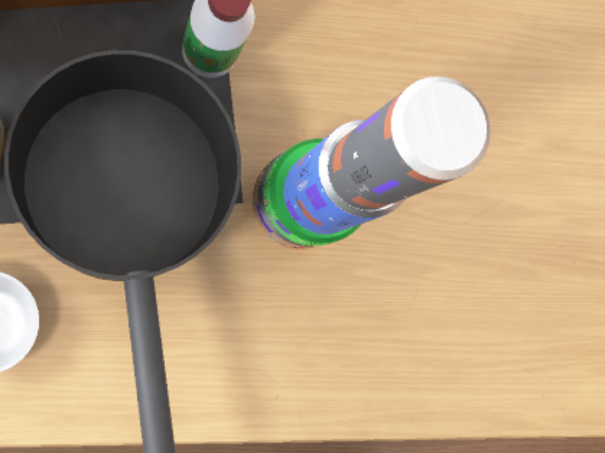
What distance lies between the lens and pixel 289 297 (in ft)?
2.391

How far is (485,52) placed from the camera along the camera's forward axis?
0.795 meters

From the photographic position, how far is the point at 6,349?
0.666 m

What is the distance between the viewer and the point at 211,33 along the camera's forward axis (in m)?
0.636

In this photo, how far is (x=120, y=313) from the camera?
2.281 ft

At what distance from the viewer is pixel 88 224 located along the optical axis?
691 millimetres

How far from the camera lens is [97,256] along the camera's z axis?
690 millimetres

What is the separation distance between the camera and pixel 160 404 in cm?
58.6

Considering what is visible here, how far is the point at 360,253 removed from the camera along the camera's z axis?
747 mm
